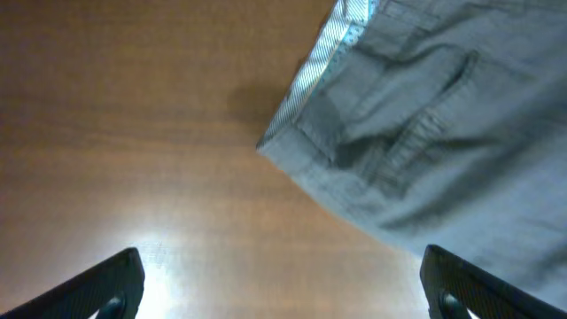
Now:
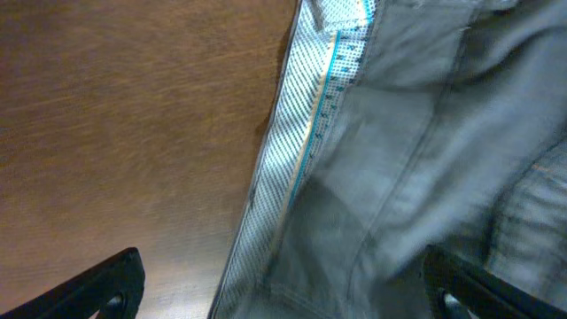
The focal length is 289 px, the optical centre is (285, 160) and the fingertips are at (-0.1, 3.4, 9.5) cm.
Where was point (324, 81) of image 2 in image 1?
[339, 44]
